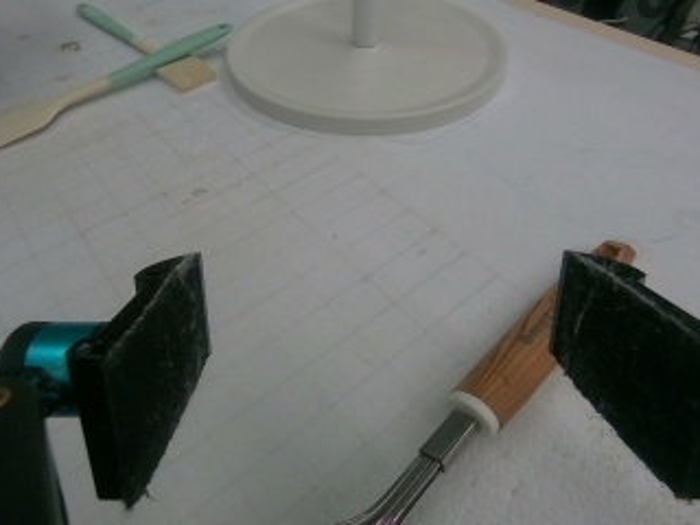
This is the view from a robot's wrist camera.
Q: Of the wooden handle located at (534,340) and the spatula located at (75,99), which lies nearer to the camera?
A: the wooden handle
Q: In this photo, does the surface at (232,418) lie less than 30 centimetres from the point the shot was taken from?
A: yep
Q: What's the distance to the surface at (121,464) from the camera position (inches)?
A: roughly 2.6 inches
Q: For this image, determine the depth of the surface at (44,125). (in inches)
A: roughly 12.0 inches
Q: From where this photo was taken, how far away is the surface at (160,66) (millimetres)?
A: roughly 342 millimetres
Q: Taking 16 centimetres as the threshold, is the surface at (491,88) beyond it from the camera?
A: yep
